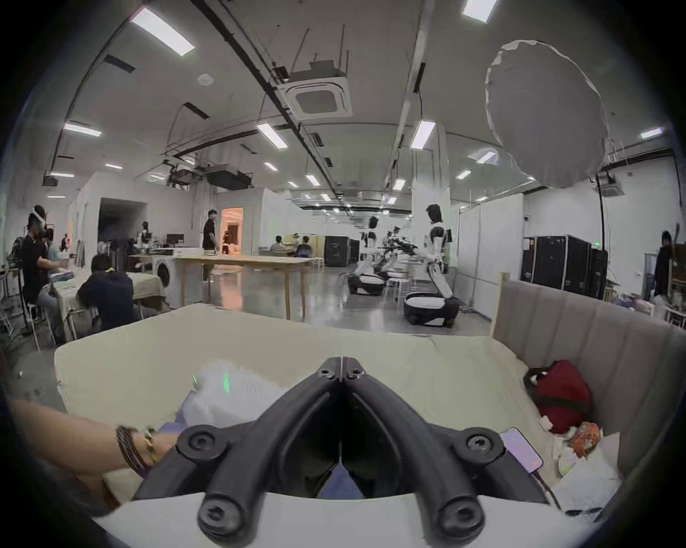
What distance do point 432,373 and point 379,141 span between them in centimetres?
788.1

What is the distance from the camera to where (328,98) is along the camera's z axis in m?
2.37

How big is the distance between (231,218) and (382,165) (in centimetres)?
669.4

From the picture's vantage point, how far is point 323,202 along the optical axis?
8569 mm

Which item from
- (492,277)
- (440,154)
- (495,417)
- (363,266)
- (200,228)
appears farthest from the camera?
(200,228)

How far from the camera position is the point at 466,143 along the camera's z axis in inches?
208.82

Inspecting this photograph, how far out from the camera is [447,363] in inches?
28.32

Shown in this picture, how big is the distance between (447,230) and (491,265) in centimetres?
103.3

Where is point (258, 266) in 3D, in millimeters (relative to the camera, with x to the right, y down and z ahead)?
(-859, -81, 1942)

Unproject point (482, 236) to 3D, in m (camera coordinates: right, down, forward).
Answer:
(2.216, -0.608, 2.690)

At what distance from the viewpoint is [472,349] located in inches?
31.81

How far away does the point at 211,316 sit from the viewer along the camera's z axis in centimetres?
105.2

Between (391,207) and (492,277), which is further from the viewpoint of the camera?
(391,207)

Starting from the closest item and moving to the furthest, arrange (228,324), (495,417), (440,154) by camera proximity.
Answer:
(495,417)
(228,324)
(440,154)

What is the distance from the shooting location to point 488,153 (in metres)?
5.32

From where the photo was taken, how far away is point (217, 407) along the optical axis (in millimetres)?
403

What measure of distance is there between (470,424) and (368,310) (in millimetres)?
2685

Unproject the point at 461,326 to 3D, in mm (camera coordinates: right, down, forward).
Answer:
(1544, 686, 2313)

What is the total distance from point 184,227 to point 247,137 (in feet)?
13.87

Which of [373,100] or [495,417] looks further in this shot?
[373,100]

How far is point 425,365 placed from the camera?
2.352 ft

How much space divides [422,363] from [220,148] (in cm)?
924.4

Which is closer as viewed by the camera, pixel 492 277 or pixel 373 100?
pixel 492 277
